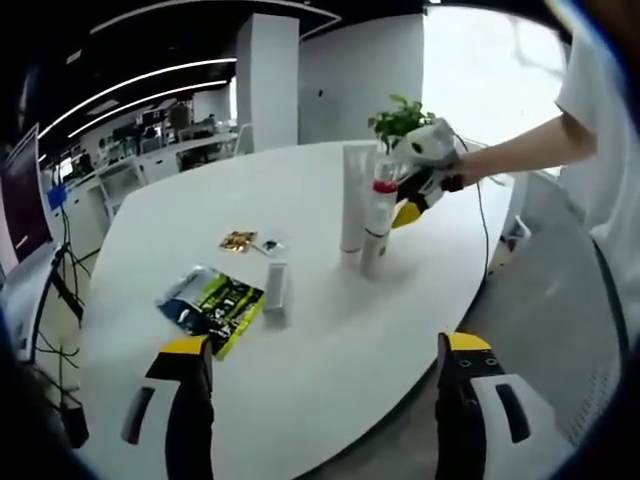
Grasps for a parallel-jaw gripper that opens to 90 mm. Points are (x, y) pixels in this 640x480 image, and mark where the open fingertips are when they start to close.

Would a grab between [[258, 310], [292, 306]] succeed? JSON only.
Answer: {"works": true}

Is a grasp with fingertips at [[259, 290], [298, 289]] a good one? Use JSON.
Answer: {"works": true}

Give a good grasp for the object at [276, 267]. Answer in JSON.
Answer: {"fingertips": [[261, 294], [294, 294]]}

